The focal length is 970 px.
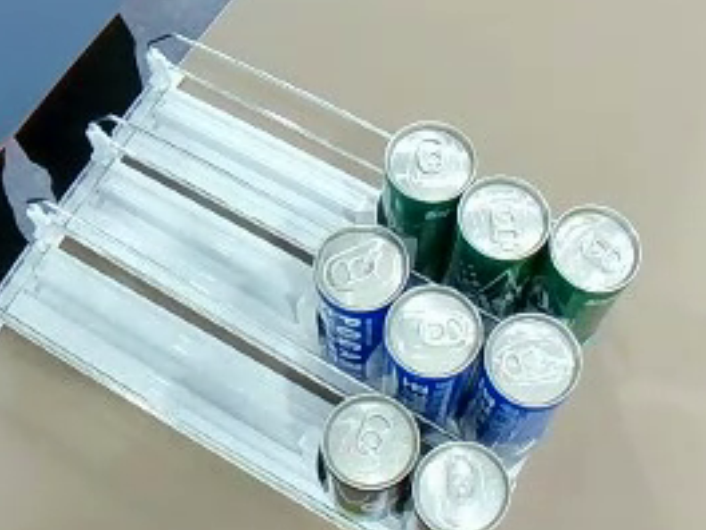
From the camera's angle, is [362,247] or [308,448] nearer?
[362,247]

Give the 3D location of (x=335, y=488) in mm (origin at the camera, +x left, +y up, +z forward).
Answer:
(9, -124, 528)

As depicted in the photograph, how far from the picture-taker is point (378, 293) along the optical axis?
51.2 cm

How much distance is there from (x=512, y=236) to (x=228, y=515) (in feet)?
0.84

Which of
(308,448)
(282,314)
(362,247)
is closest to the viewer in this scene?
(362,247)

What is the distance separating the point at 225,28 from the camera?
75.0 cm

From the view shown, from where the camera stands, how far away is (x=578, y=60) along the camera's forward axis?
2.409 feet

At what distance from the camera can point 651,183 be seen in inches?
27.33

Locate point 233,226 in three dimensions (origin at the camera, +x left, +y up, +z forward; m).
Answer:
(0.083, 0.028, 0.675)

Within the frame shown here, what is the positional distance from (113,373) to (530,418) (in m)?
0.29

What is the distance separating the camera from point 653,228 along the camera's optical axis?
0.68 m

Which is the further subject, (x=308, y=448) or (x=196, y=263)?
(x=196, y=263)

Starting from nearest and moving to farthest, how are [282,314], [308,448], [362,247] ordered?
[362,247] < [308,448] < [282,314]

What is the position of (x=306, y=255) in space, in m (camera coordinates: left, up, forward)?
(0.032, 0.007, 0.668)

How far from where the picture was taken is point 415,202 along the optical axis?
535 millimetres

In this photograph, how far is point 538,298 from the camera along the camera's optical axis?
557 mm

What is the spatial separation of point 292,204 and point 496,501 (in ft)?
0.93

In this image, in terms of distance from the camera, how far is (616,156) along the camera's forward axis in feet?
2.31

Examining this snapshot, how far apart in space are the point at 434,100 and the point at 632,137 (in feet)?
0.50

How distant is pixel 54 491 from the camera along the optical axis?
61.0 centimetres

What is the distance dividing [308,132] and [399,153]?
0.18 meters

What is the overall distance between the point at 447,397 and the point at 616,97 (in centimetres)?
32.0
